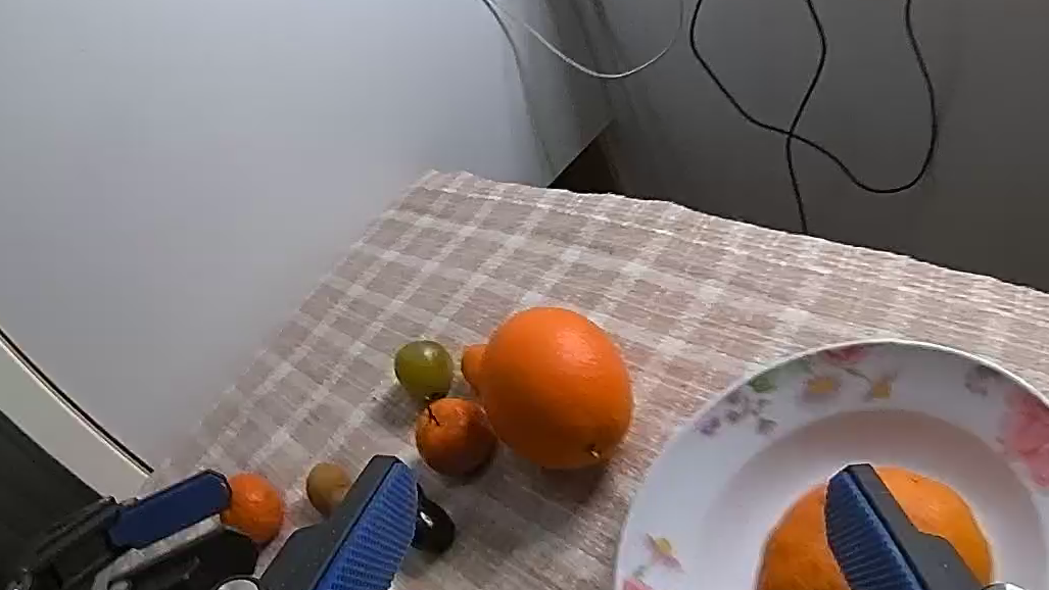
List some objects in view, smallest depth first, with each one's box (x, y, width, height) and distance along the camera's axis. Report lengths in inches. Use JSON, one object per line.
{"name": "orange fruit", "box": [477, 307, 155, 163], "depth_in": 9.7}
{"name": "orange fruit", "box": [415, 397, 81, 79], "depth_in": 11.3}
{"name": "orange fruit", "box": [220, 473, 64, 73], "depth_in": 11.4}
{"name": "small brown fruit", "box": [305, 461, 47, 56], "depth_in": 11.6}
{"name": "green round fruit", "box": [394, 340, 61, 62], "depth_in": 13.0}

